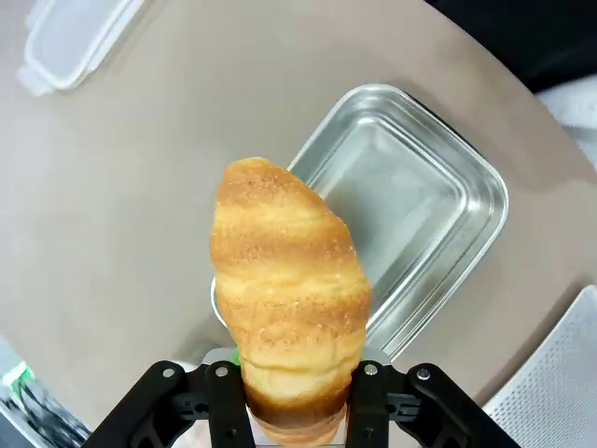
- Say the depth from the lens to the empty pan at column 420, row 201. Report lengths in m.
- From the lens, the empty pan at column 420, row 201 is about 0.236 metres away.
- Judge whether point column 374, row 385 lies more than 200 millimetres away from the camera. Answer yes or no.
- No.
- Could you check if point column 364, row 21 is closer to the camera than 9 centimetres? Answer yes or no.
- No.
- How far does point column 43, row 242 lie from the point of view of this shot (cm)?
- Along the camera's viewing axis, point column 43, row 242 is 28.9 centimetres out.
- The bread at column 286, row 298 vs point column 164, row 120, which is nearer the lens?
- The nearer to the camera, of the bread at column 286, row 298 and point column 164, row 120, is the bread at column 286, row 298.
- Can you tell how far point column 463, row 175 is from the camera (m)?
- Relative to the camera, point column 463, row 175 sits at a depth of 0.209 metres.
